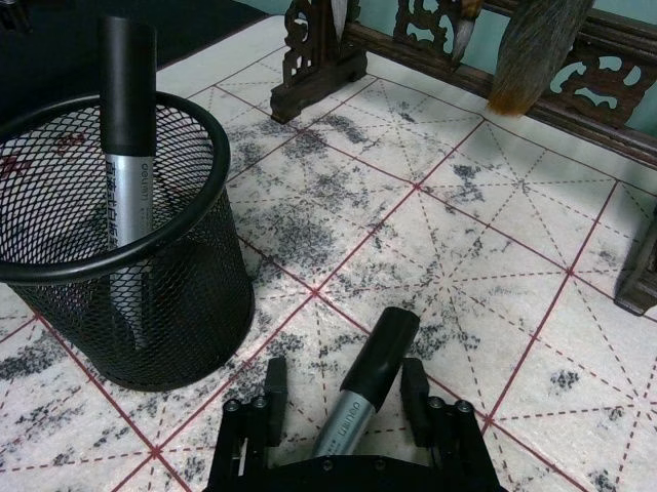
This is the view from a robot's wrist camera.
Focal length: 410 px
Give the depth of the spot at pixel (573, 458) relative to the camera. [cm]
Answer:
Approximately 16.3 cm
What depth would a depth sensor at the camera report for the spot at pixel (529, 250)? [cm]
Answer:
Approximately 22.8 cm
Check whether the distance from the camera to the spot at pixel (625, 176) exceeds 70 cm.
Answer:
No
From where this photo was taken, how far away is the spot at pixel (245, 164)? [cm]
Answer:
Approximately 27.1 cm
